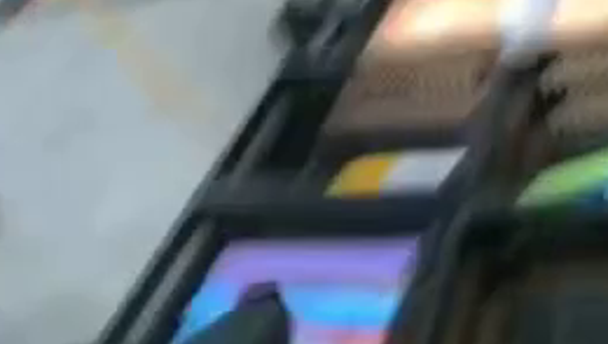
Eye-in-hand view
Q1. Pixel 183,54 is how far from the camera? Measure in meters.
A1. about 2.79 m

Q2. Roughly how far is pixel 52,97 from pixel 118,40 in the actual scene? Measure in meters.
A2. about 0.35 m

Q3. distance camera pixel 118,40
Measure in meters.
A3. about 3.15 m

